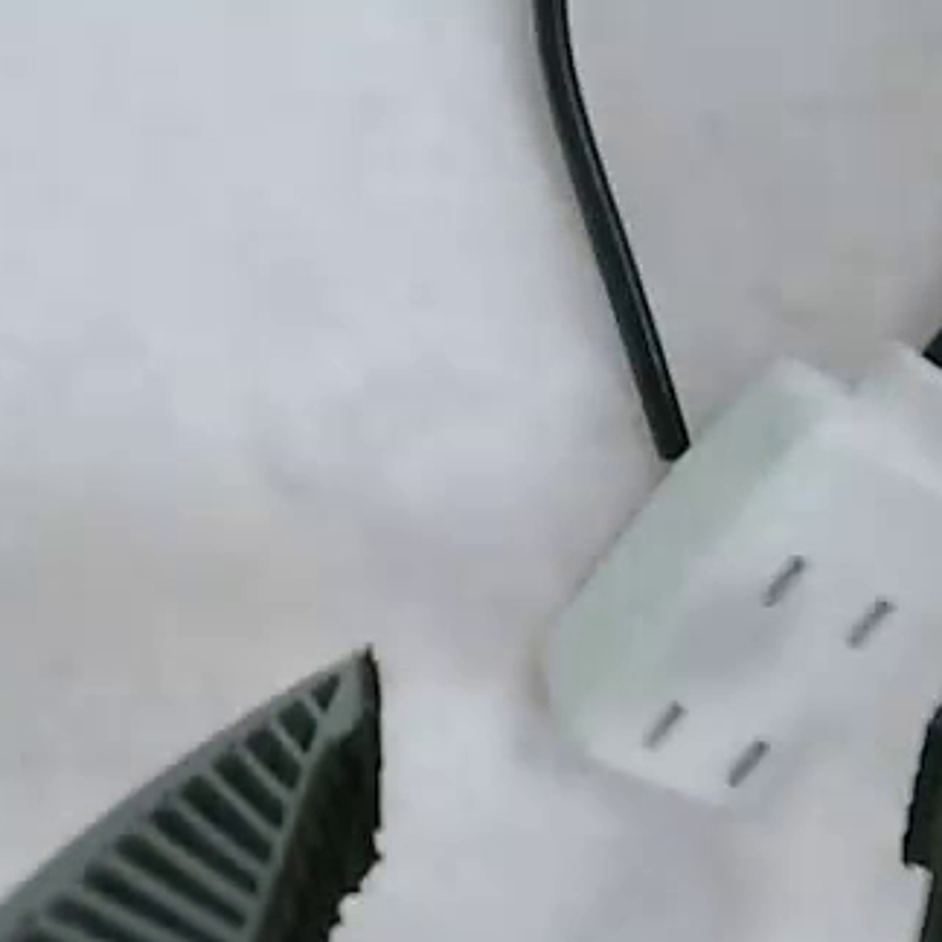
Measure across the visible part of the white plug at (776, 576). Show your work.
True size: about 5.8 cm
Opposite edges: (624, 768), (939, 372)
Size in the image = sqrt((939 - 624)^2 + (768 - 372)^2) = 506 px
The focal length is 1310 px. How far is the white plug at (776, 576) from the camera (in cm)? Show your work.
Depth = focal length * true size / size in the image = 1310 * 5.8 / 506 = 15.0 cm
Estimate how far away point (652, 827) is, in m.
0.17
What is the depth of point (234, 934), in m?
0.09
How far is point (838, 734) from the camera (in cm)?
16.2
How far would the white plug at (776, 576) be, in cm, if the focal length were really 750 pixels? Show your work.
Depth = focal length * true size / size in the image = 750 * 5.8 / 506 = 8.6 cm
